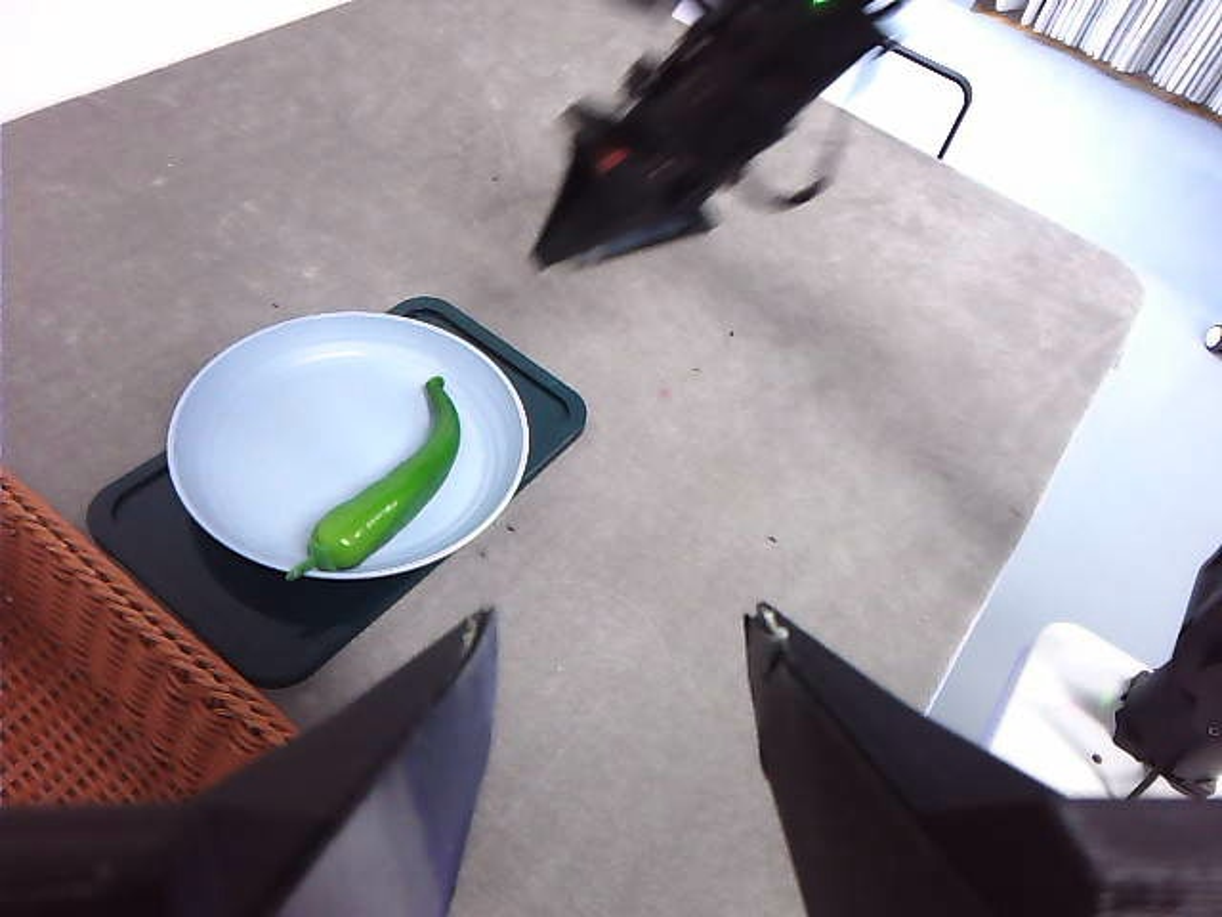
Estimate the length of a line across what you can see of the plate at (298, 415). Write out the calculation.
Actual size ≈ 20.0 cm
Opposite edges: (168, 445), (527, 445)
Size in the image = 527 − 168 = 359 px
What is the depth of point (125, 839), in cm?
5.4
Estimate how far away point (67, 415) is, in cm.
51.9
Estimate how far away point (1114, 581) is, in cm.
163.3
